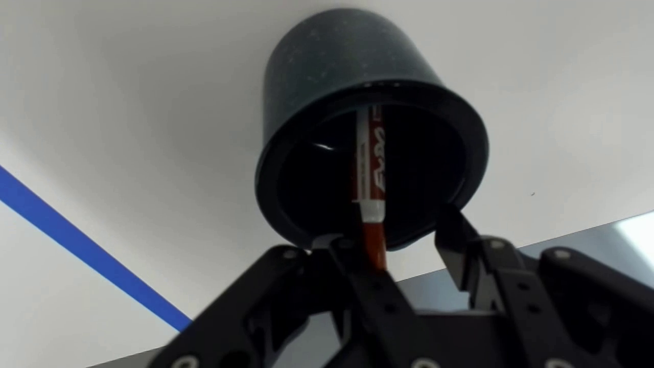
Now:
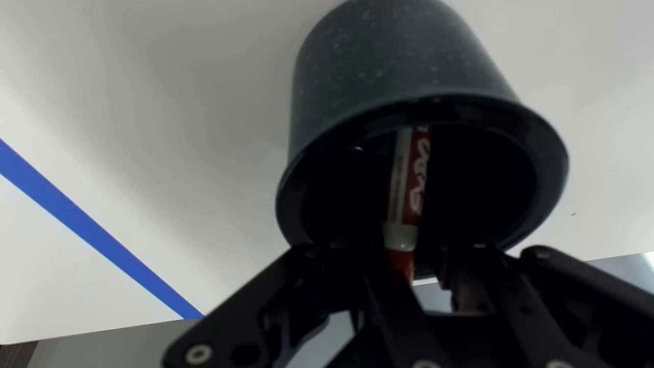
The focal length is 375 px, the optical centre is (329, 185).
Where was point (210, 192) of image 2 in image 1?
[196, 200]
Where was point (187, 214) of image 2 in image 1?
[176, 224]
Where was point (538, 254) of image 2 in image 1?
on the gripper
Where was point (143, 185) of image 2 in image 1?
[132, 198]
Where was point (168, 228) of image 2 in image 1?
[159, 240]
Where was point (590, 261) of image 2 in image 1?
[561, 240]
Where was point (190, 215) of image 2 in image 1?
[178, 225]
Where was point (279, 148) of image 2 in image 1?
[255, 151]
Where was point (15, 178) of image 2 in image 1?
[12, 202]
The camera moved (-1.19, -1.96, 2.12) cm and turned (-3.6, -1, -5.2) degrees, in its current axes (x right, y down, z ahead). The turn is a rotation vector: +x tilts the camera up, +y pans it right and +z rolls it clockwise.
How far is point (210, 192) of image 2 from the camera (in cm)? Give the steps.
In image 1: (196, 200)
Lens distortion: small
Corrected for the turn = (196, 200) rotated by (3.6, 1, 5.2) degrees = (204, 165)
Shift in y = 165 − 192 = -27 px
Pixels from centre = 165 − 185 = -20 px
Depth = (focal length × move down − pixels from centre × move ahead) ÷ shift = (375 × (-1.96) − (-20) × 2.12) ÷ (-27) = (-735 − (-42.4)) ÷ (-27) = -692.6 ÷ (-27) = 25.7 cm
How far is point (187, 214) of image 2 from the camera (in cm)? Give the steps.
In image 1: (176, 224)
Lens distortion: small
Corrected for the turn = (176, 224) rotated by (3.6, 1, 5.2) degrees = (182, 187)
Shift in y = 187 − 214 = -27 px
Pixels from centre = 187 − 185 = 2 px
Depth = (focal length × move down − pixels from centre × move ahead) ÷ shift = (375 × (-1.96) − 2 × 2.12) ÷ (-27) = (-735 − 4.24) ÷ (-27) = -739.24 ÷ (-27) = 27.4 cm
